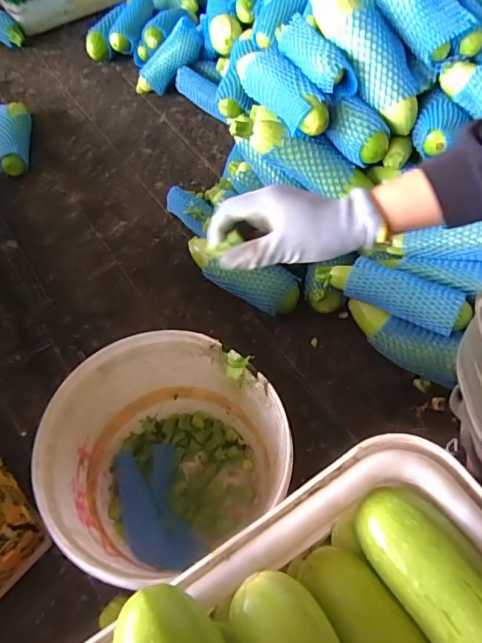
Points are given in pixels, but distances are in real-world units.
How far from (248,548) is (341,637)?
0.264 ft

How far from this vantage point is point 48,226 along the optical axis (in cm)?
94.4

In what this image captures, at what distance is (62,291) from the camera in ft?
2.82

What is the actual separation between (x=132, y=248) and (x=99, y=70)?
57.9 centimetres

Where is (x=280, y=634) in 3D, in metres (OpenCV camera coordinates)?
(0.024, 0.185, 0.269)

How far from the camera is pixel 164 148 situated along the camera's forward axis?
1.02 m

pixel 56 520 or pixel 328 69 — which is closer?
pixel 56 520

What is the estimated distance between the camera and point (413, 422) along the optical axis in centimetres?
69.1

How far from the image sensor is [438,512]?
326mm

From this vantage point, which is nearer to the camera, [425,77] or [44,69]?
[425,77]

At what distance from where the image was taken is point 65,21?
1.30 metres

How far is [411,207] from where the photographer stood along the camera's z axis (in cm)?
40.8

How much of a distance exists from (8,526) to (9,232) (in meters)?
0.61

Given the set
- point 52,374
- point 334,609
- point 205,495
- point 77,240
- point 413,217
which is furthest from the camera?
point 77,240

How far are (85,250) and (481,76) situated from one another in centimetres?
73.9

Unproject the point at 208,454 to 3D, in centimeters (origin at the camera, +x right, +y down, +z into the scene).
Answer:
(-4.9, 20.1, 69.3)

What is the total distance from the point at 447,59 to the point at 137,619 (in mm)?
807

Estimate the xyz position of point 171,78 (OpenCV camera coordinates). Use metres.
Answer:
(-0.164, -0.575, 1.097)

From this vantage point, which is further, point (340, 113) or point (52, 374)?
point (52, 374)

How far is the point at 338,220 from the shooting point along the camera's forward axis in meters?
0.42

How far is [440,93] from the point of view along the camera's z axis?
721 millimetres

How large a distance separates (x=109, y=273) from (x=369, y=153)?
0.51m

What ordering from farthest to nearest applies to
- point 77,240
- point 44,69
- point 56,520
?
point 44,69
point 77,240
point 56,520
